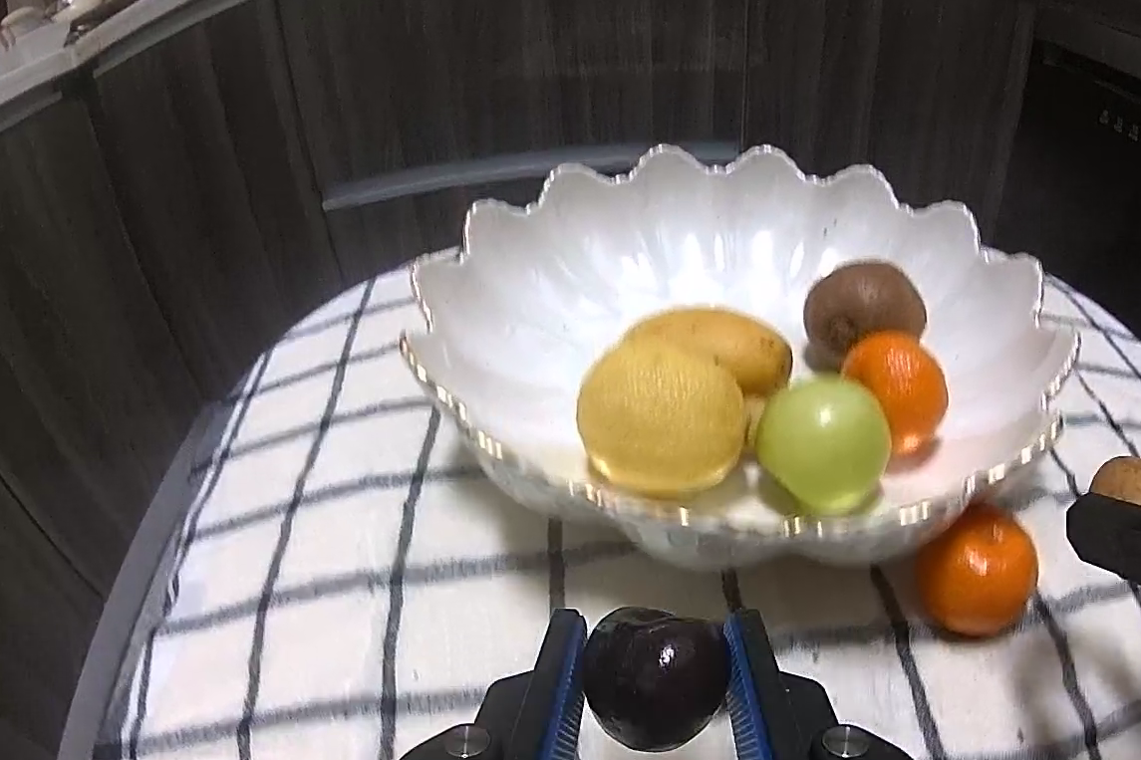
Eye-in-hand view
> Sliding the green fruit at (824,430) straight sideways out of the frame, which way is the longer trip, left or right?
left
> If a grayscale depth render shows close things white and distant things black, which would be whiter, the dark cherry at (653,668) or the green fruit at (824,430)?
the dark cherry
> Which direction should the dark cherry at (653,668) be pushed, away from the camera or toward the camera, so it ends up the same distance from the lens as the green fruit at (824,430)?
away from the camera
